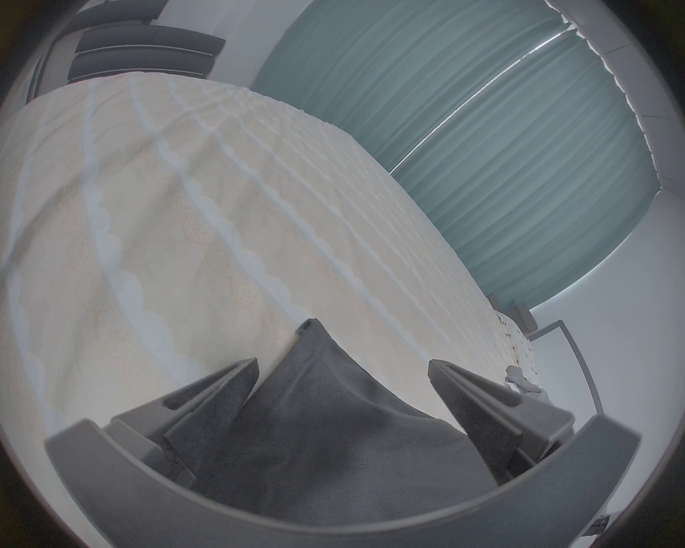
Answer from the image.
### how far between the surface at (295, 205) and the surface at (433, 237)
0.637 m.

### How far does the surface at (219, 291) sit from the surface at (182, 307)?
0.025 m.

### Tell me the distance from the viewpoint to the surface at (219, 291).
0.101 m.

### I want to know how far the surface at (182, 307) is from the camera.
0.081 m.

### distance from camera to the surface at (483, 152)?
0.893 m.

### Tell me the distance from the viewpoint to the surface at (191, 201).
0.113 m.

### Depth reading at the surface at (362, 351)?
0.149 m.

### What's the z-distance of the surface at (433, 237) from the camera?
0.677 m.

